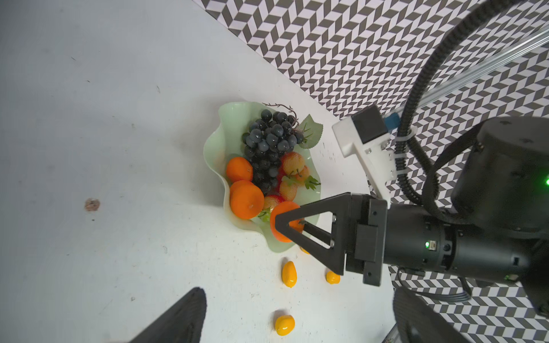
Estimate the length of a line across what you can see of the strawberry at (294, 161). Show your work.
Real size ~ 4.1 cm
Opposite edges: (282, 166), (304, 159)
Size in the image = sqrt((304 - 282)**2 + (166 - 159)**2) = 23 px
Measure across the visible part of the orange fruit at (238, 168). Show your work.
Real size ~ 4.0 cm
Opposite edges: (225, 170), (252, 167)
Size in the image = sqrt((252 - 225)**2 + (170 - 167)**2) = 27 px
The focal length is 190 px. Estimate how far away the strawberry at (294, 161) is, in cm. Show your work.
Depth = focal length * real size / size in the image = 190 * 4.1 / 23 = 33.9 cm
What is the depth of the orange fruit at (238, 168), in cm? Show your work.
Depth = focal length * real size / size in the image = 190 * 4.0 / 27 = 28.1 cm
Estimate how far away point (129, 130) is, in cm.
22.2
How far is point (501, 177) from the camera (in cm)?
12.1
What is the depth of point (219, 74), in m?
0.35
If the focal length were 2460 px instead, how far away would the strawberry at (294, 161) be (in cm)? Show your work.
Depth = focal length * real size / size in the image = 2460 * 4.1 / 23 = 438.5 cm
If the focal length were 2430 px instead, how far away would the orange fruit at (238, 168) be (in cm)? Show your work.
Depth = focal length * real size / size in the image = 2430 * 4.0 / 27 = 360.0 cm
